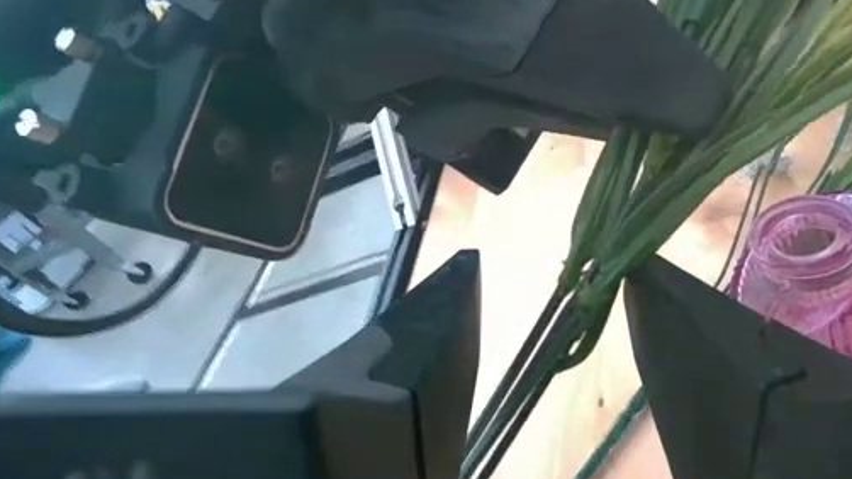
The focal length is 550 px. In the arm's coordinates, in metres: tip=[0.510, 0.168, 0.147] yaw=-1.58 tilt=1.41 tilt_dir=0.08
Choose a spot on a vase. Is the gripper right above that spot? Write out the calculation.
Vase: pixel (820, 277)
Going straight down, the gripper lands at: (563, 273)
Offset right in the picture ~ 0.055 m
Offset up in the picture ~ 0.045 m
Picture right, in the arm's axes = (cos(yaw), sin(yaw)) = (cos(-1.58), sin(-1.58)) = (-0.009, -1.000)
Picture up, in the arm's axes = (-sin(yaw), cos(yaw)) = (1.000, -0.009)
Move = offset right * picture right + offset up * picture up = 0.055 * (-0.009, -1.000) + 0.045 * (1.000, -0.009) = (0.045, -0.055) m
New position = tip + move = (0.510, 0.168) + (0.045, -0.055) = (0.555, 0.113) m
Distance to move = sqrt(0.045**2 + (-0.055)**2) = 0.071 m
Lined up (within 0.02 m)? 0.071 >= 0.02, so no
